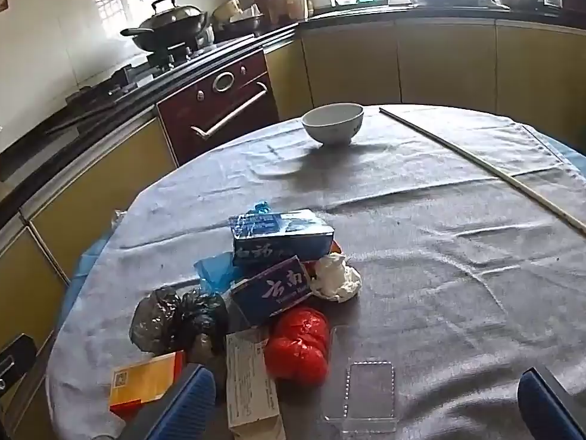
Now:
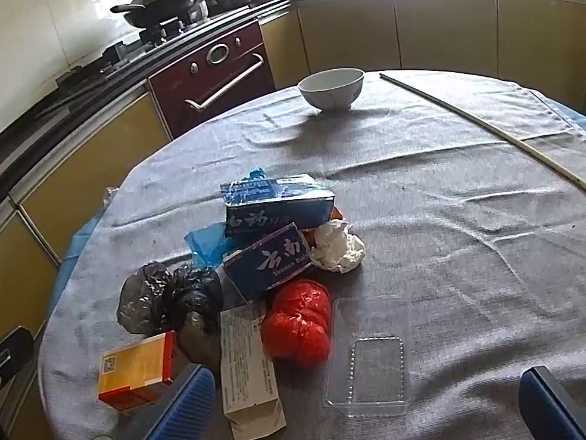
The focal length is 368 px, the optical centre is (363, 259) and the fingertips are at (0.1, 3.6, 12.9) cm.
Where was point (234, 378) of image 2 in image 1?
[238, 395]
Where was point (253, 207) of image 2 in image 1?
[259, 240]
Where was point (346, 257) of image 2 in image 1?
[343, 288]
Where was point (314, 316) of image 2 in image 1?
[314, 341]
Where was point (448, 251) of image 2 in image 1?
[438, 283]
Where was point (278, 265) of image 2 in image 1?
[281, 294]
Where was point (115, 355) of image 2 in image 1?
[126, 371]
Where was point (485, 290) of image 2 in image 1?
[471, 319]
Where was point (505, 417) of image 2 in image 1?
[488, 434]
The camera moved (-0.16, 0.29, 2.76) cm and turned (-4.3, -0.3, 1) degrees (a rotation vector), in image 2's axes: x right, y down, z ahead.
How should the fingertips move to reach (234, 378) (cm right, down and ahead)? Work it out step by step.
Same point in image 1: (238, 395)
Lens distortion: too large to triangulate
Depth ~ 25.6 cm
Right of the camera ~ -9.8 cm
Down from the camera ~ 9.0 cm
From the fingertips = (right, down, depth) - fingertips = (-9.8, 9.0, 25.6) - (0.1, 3.6, 12.9) = (-9.9, 5.4, 12.7) cm
Between the fingers? no
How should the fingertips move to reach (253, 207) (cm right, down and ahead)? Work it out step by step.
Same point in image 1: (259, 240)
Lens distortion: small
Corrected for the turn = (259, 240) rotated by (4.3, 0.3, -1) degrees = (260, 214)
Parallax in x = 260 - 253 = 7 px, too small to triangulate
Depth ~ 27.5 cm
Right of the camera ~ -8.6 cm
Down from the camera ~ -4.1 cm
From the fingertips = (right, down, depth) - fingertips = (-8.6, -4.1, 27.5) - (0.1, 3.6, 12.9) = (-8.7, -7.7, 14.6) cm
Between the fingers? no
